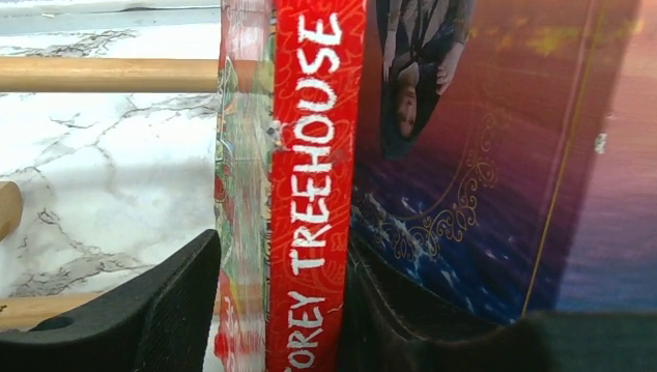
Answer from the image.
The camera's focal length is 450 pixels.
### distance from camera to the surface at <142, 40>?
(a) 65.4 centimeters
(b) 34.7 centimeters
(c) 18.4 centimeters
(b) 34.7 centimeters

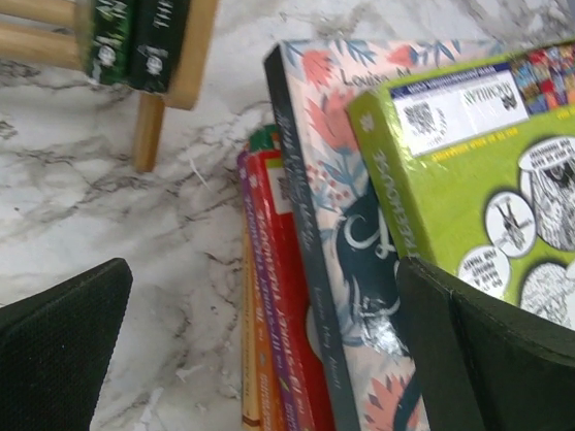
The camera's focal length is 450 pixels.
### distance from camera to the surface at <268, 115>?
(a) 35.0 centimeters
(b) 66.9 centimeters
(a) 35.0 centimeters

